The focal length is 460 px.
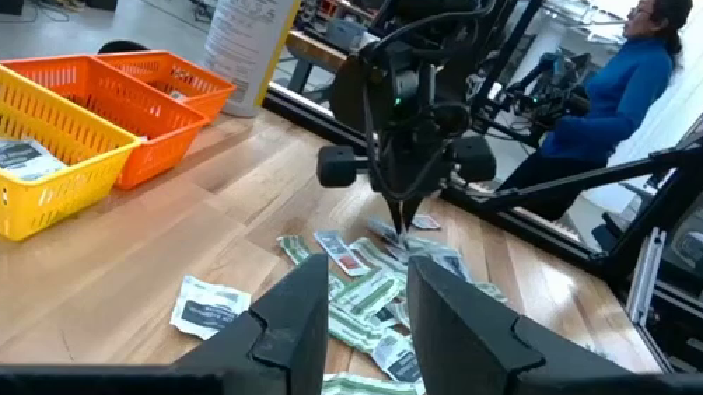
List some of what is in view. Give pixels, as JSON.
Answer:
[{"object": "person", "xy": [621, 74]}]

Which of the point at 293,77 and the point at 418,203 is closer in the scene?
the point at 418,203

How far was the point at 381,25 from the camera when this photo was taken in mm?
431

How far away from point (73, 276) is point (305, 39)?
1.611m

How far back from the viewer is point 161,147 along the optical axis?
39.6 cm

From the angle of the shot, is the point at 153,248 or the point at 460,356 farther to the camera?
the point at 153,248

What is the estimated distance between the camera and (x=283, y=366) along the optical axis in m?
0.058

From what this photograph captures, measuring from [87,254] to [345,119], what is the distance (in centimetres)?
23.9

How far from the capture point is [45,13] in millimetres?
3483

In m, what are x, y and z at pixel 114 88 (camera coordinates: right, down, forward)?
(-0.248, -0.113, 0.461)

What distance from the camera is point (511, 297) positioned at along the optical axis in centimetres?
54.7

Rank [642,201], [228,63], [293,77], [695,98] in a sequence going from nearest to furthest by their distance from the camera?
1. [228,63]
2. [642,201]
3. [293,77]
4. [695,98]

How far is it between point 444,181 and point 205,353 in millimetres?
417

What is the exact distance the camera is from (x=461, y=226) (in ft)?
2.255

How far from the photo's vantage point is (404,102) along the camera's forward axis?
42.6 cm

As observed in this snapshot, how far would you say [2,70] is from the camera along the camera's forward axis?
1.156 ft

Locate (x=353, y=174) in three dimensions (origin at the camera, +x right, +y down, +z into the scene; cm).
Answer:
(0.2, -2.4, 48.7)

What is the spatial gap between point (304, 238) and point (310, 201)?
8.9cm
